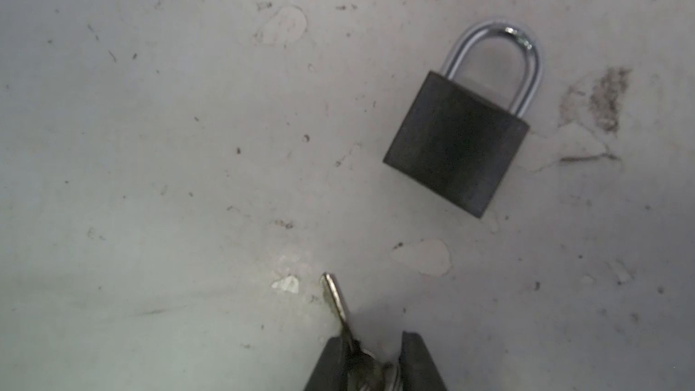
If the robot pushed the closed padlock at pixel (457, 141) sideways toward the key at pixel (336, 299), would it push to the left or right, as seen by the camera? left
If the arm must stay on the far side of the key at pixel (336, 299) from the closed padlock at pixel (457, 141), which side of the key at pixel (336, 299) should it be on, left or right? left
